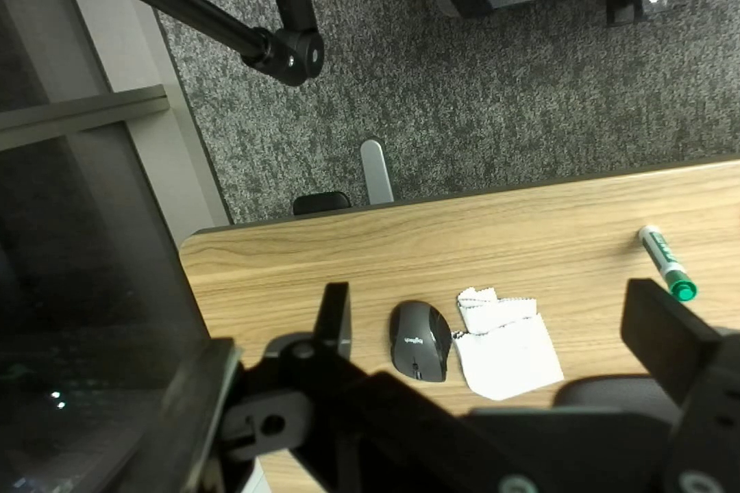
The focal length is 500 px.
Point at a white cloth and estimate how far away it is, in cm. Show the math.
Position in the image: (508, 357)
Edge pixels: (458, 353), (545, 324)
Size in the image = √((545 − 458)² + (353 − 324)²) = 92 px
True size ≈ 10.2 cm
Depth = focal length × true size / size in the image = 500 × 10.2 / 92 = 55.4 cm
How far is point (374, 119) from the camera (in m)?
1.296
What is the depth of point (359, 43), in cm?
123.1
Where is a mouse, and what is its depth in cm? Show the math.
Position in the image: (419, 340)
Edge pixels: (420, 301), (420, 381)
Size in the image = 381 − 301 = 80 px
True size ≈ 9.0 cm
Depth = focal length × true size / size in the image = 500 × 9.0 / 80 = 56.2 cm
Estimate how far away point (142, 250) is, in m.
1.500
